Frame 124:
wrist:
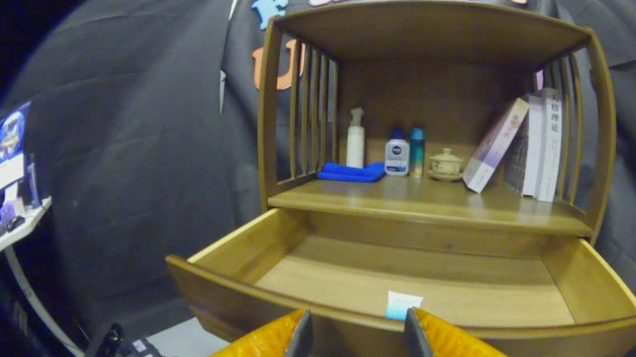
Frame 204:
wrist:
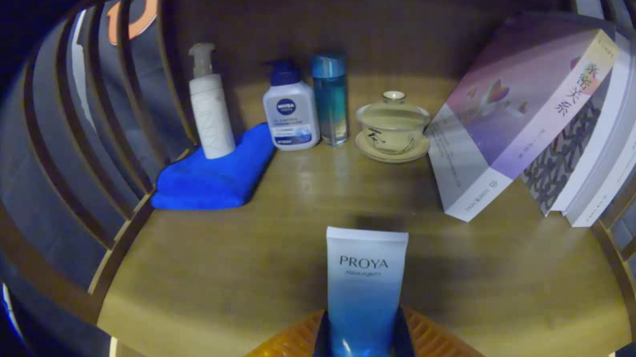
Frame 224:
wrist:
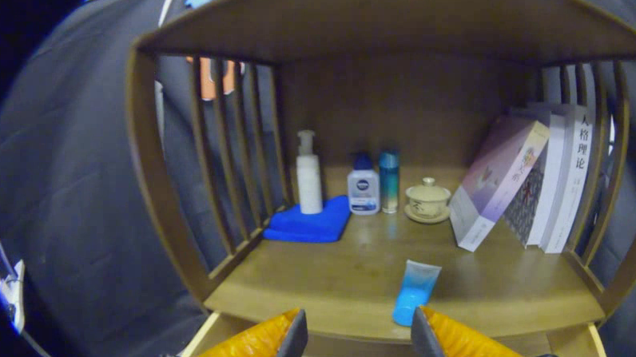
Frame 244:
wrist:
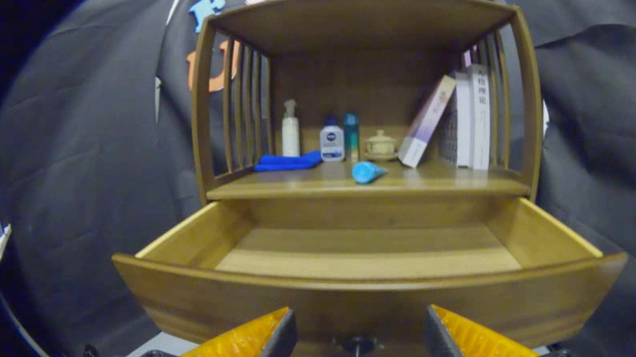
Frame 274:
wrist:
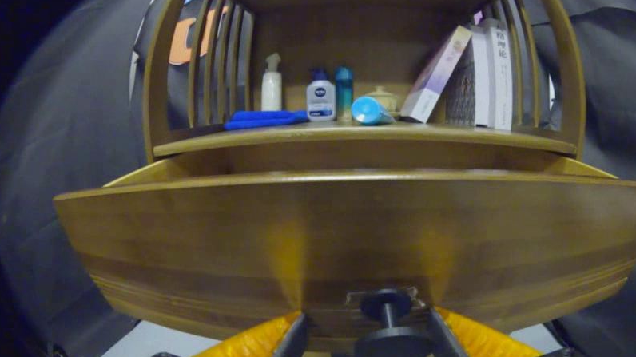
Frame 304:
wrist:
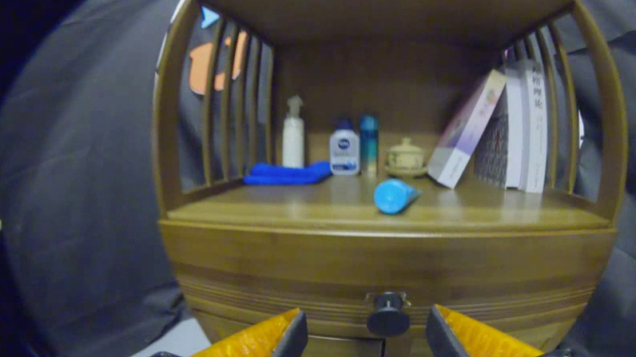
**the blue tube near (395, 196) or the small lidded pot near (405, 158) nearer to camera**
the blue tube

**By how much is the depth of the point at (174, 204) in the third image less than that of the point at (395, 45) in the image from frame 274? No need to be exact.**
24 cm

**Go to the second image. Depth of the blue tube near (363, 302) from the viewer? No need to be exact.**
11 cm

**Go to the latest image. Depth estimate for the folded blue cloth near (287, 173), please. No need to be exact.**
45 cm

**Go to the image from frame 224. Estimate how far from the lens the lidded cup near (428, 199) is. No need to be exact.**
41 cm

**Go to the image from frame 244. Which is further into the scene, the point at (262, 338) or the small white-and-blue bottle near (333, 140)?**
the small white-and-blue bottle near (333, 140)

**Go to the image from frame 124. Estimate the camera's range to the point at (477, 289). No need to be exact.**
29 cm

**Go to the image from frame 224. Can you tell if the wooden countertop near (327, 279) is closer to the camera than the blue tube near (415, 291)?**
no

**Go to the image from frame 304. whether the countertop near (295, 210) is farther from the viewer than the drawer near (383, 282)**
yes

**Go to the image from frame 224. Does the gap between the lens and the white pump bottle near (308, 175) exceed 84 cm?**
no

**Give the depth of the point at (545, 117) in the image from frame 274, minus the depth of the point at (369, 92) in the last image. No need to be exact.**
-27 cm

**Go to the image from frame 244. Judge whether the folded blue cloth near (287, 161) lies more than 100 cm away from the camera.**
no

